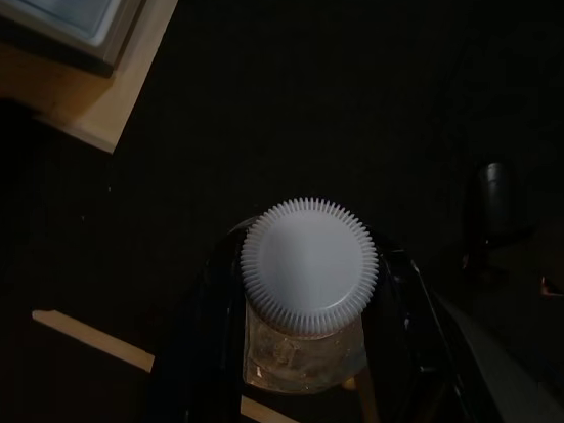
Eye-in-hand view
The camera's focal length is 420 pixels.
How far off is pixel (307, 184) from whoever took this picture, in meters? 0.607
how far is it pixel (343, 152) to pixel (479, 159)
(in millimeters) 195
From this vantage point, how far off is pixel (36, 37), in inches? 16.7
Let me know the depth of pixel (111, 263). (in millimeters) 608
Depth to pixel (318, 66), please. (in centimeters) 60.0
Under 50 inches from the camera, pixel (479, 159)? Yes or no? yes
